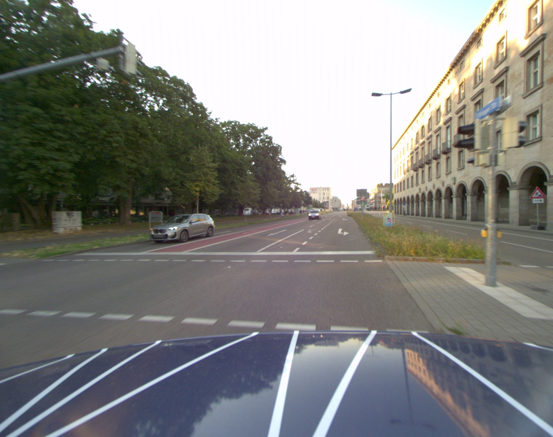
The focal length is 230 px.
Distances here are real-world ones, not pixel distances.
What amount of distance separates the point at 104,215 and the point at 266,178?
3779cm

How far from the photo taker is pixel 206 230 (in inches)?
611

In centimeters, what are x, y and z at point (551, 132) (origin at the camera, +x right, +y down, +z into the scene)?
(1904, -593, 1401)

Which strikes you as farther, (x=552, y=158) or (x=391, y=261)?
(x=552, y=158)

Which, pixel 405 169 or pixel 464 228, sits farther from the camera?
pixel 405 169

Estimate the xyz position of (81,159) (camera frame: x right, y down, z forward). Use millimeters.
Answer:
(-12062, -3674, 15586)

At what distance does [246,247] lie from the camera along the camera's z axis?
441 inches

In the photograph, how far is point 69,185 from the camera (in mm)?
13833

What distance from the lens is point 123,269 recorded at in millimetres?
7819

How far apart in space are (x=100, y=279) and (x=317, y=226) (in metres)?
18.4

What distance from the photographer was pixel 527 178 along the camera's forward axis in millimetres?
16686

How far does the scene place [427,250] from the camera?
21.5 feet

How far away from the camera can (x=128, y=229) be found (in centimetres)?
2108

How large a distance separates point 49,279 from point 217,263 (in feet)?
14.7

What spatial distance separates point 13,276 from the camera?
7.81m

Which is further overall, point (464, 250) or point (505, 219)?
point (505, 219)

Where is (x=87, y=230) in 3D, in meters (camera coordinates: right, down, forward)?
(-14.17, 0.93, 18.88)

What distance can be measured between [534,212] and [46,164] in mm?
36617

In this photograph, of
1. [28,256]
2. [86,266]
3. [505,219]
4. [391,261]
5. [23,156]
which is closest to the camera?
[391,261]

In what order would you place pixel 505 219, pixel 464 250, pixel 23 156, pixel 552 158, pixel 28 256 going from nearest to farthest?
pixel 464 250
pixel 28 256
pixel 23 156
pixel 552 158
pixel 505 219

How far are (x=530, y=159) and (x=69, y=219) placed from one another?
34.0m

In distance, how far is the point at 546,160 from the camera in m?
14.5

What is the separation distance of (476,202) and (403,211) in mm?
33318
